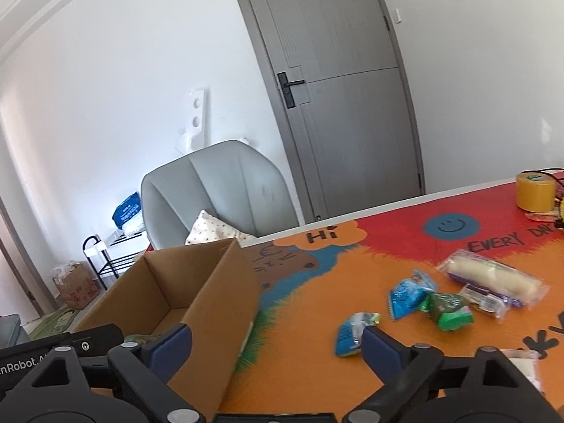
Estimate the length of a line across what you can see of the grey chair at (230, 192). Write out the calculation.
Physical size ≈ 45.8 cm
Edges: (142, 218), (283, 177)
Size in pixels = √((283 − 142)² + (218 − 177)²) = 147 px
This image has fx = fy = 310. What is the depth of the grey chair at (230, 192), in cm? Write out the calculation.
Distance from the camera = focal length × physical size / size in pixels = 310 × 45.8 / 147 = 96.6 cm
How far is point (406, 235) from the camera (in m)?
0.452
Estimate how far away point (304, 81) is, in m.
1.663
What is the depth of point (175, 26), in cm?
148.6
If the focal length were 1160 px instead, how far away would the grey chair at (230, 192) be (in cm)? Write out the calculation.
Distance from the camera = focal length × physical size / size in pixels = 1160 × 45.8 / 147 = 361.4 cm
